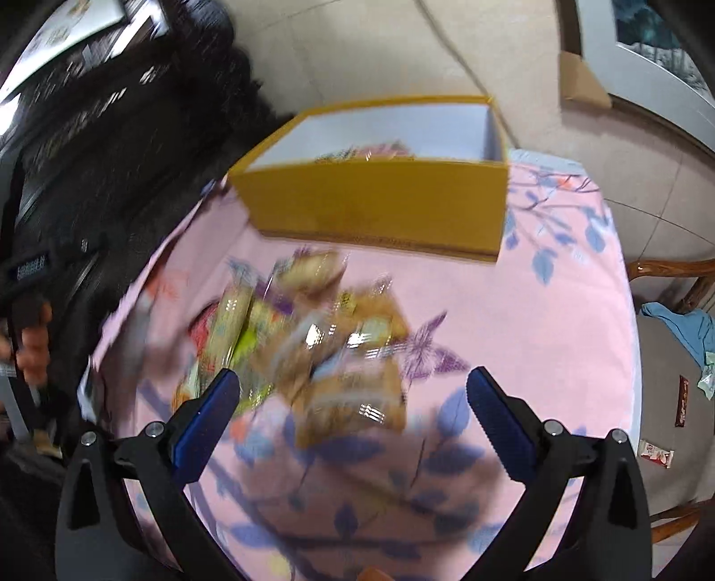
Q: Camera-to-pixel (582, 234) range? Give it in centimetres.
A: 25.4 cm.
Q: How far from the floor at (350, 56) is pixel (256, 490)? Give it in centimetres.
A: 64.9 cm.
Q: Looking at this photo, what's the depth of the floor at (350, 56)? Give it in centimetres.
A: 37.1 cm.
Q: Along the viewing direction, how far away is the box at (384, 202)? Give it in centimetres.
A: 25.6 cm.
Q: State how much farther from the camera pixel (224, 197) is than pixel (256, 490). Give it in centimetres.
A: 36.0 cm.
